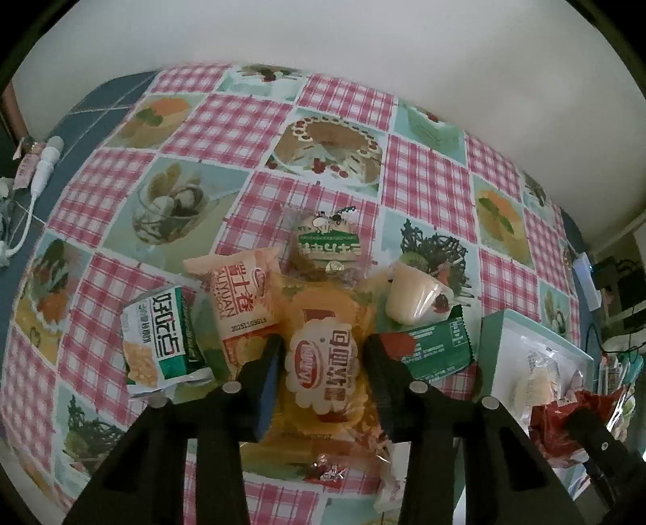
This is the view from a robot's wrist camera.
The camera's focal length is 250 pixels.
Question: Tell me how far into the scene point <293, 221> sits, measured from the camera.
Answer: 0.202 m

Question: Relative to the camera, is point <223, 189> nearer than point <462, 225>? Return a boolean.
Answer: true

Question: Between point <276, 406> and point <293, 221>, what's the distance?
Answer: 0.146 m

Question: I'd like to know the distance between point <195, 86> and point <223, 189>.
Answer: 0.219 m

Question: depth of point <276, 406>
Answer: 0.102 m

